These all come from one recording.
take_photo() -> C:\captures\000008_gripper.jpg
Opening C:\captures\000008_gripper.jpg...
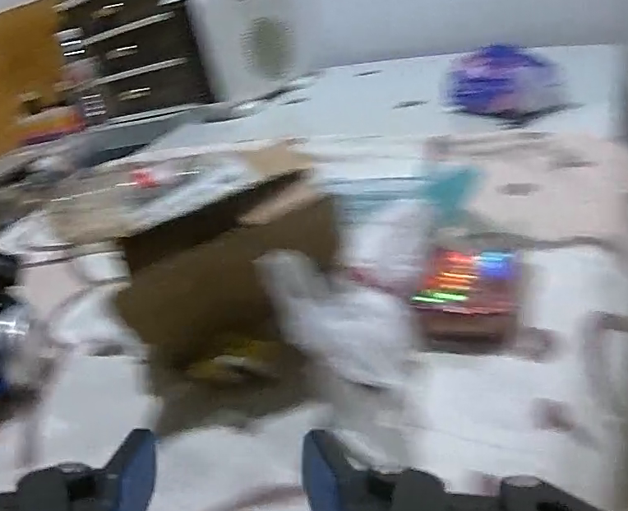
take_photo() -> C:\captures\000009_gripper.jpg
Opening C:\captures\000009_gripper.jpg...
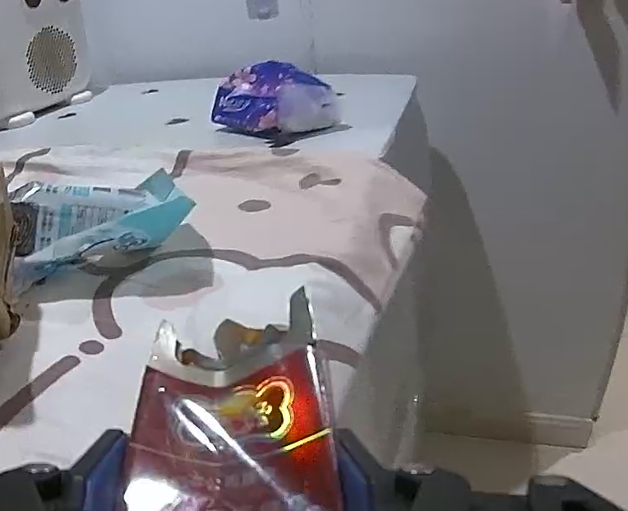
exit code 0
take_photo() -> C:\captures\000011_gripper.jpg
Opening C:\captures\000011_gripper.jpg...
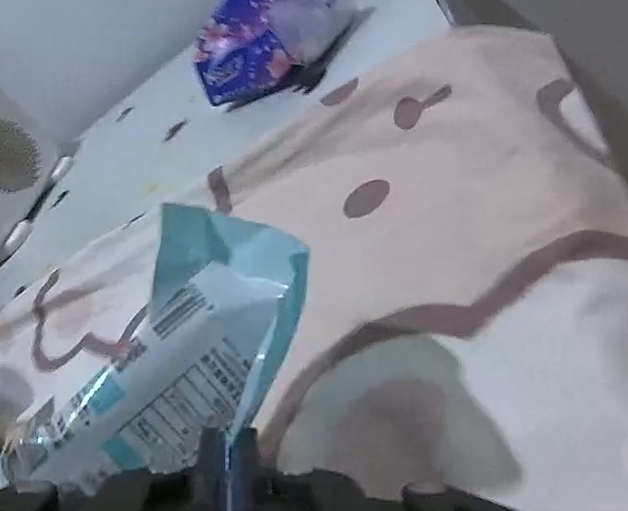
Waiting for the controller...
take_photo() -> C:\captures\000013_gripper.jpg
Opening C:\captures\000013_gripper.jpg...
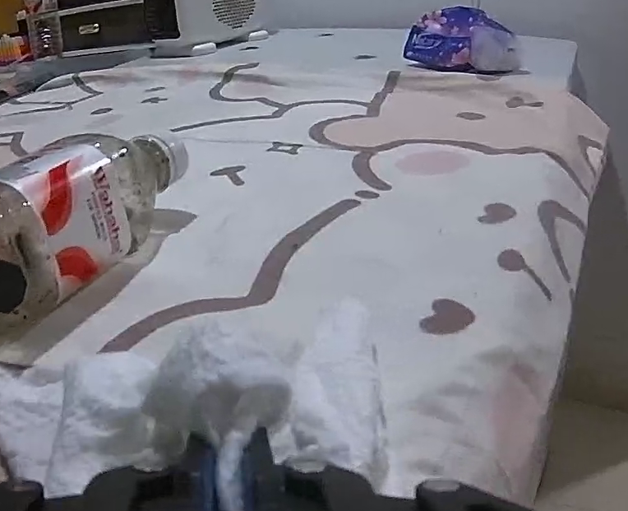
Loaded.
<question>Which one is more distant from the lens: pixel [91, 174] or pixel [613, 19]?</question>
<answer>Pixel [613, 19].</answer>
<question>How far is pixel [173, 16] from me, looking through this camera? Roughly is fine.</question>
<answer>About 36 inches.</answer>
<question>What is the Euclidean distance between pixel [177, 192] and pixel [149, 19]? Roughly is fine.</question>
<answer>About 27 inches.</answer>
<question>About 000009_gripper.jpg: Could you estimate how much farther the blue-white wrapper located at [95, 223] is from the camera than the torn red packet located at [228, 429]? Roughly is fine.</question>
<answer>About 9 inches.</answer>
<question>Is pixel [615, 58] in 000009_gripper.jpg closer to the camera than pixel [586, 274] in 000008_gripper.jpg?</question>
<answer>Nope.</answer>
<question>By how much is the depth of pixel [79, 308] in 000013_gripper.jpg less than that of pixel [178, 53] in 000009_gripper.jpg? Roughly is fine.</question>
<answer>33 inches.</answer>
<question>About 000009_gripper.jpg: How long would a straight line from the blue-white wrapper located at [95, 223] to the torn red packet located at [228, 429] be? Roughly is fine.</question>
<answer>About 10 inches.</answer>
